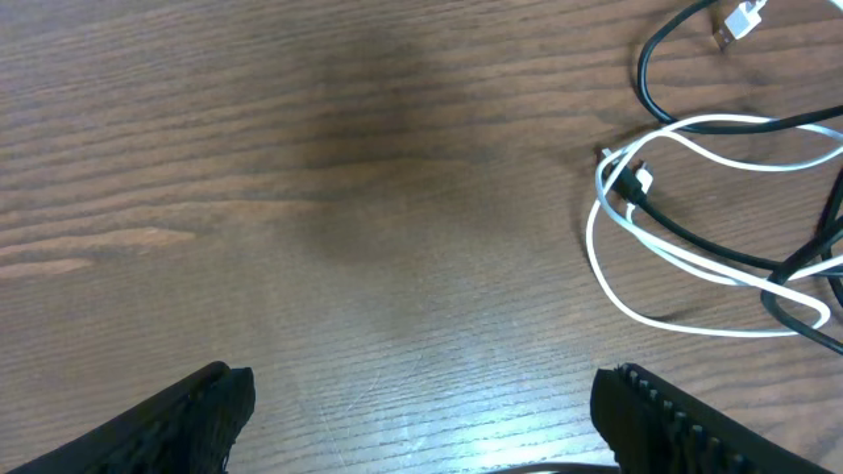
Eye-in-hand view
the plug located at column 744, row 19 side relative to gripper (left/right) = right
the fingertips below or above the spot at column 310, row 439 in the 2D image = above
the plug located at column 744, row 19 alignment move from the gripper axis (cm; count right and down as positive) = (18.1, -7.8)
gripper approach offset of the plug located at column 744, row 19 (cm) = 19.9
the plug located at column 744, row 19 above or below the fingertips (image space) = above
